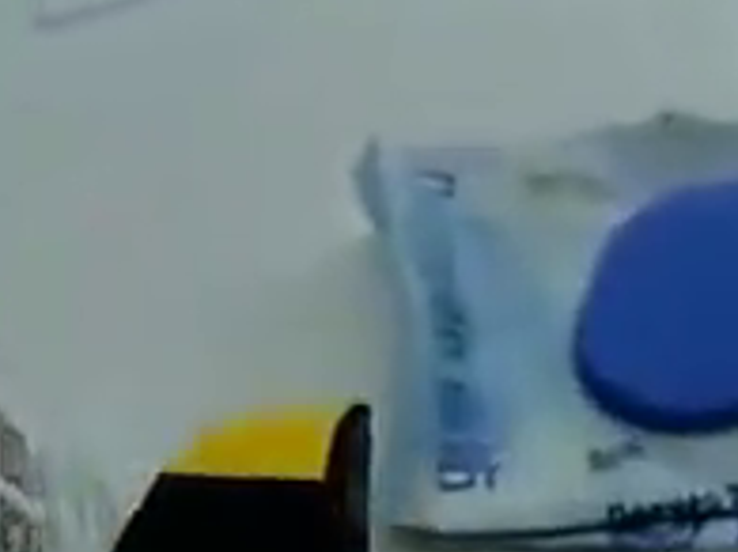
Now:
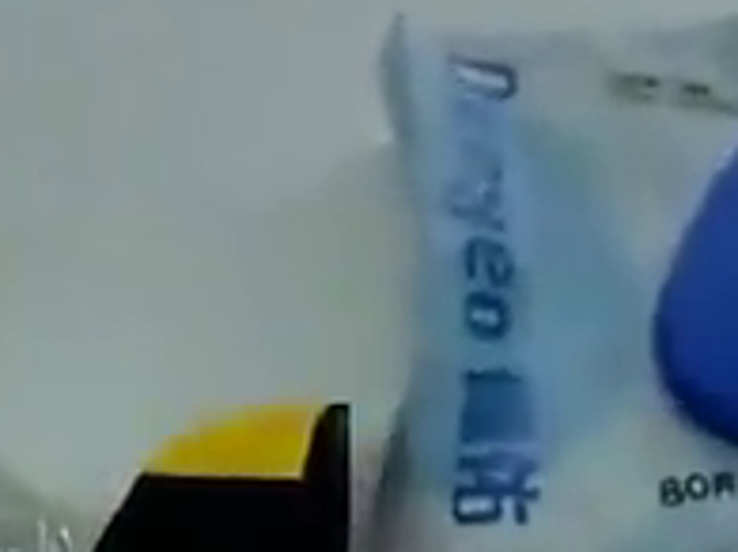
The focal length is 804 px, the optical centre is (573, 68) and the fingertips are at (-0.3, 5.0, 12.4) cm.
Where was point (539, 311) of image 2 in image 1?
[486, 343]
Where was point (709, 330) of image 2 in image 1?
[616, 349]
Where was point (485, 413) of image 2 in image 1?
[457, 412]
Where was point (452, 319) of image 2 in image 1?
[429, 346]
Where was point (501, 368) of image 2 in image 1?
[464, 381]
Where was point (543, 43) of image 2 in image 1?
[470, 157]
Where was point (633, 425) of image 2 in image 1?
[564, 417]
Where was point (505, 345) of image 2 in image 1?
[465, 365]
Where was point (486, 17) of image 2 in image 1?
[426, 138]
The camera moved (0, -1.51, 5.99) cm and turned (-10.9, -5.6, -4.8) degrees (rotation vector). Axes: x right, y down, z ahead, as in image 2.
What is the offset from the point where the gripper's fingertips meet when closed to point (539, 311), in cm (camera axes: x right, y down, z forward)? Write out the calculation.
Match in image 1: (486, 343)
Lens distortion: small
Without the rotation = (486, 343) rotated by (10.9, 5.6, 4.8) degrees = (552, 175)
Disparity in y = 175 - 311 = -136 px
Pixels from centre = 175 - 68 = 107 px
Depth = (focal length * move down - pixels from centre * move ahead) / disparity = (804 * (-1.51) - 107 * 5.99) / (-136) = (-1214.04 - 640.93) / (-136) = -1854.97 / (-136) = 13.6 cm
Right of the camera ~ -0.6 cm
Down from the camera ~ 4.3 cm
Offset = (right, down, depth) - fingertips = (-0.6, 4.3, 13.6) - (-0.3, 5.0, 12.4) = (-0.3, -0.7, 1.2) cm
Between the fingers? maybe
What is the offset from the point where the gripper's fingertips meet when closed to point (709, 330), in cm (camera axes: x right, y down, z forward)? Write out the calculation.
Match in image 1: (616, 349)
Lens distortion: small
Without the rotation = (616, 349) rotated by (10.9, 5.6, 4.8) degrees = (675, 194)
Disparity in y = 194 - 330 = -136 px
Pixels from centre = 194 - 68 = 126 px
Depth = (focal length * move down - pixels from centre * move ahead) / disparity = (804 * (-1.51) - 126 * 5.99) / (-136) = (-1214.04 - 754.74) / (-136) = -1968.78 / (-136) = 14.5 cm
Right of the camera ~ 2.6 cm
Down from the camera ~ 4.9 cm
Offset = (right, down, depth) - fingertips = (2.6, 4.9, 14.5) - (-0.3, 5.0, 12.4) = (2.9, -0.1, 2.1) cm
Between the fingers? no
